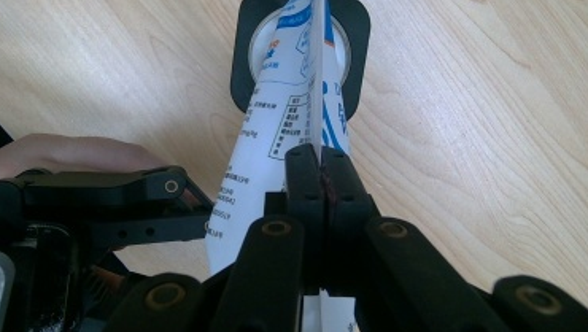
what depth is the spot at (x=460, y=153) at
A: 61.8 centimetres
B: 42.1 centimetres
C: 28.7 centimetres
C

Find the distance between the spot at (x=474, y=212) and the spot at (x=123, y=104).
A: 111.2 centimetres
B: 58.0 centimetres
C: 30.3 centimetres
C

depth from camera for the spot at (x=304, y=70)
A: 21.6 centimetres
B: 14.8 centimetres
B

